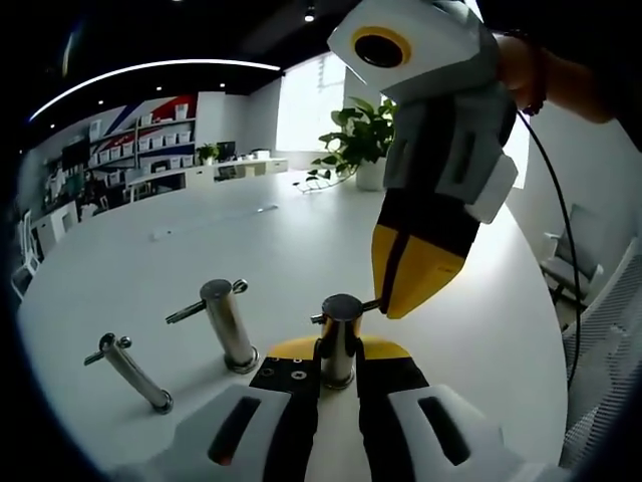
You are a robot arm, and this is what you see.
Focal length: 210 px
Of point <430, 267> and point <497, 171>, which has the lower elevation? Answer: point <430, 267>
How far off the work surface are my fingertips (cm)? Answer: 3.1
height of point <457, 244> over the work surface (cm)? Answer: 10.1
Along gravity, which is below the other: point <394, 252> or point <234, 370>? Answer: point <234, 370>
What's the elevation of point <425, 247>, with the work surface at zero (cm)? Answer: 9.6
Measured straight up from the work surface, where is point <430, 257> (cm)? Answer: 9.3
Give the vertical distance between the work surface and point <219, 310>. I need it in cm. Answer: 5.8
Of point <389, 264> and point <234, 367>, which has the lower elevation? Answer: point <234, 367>
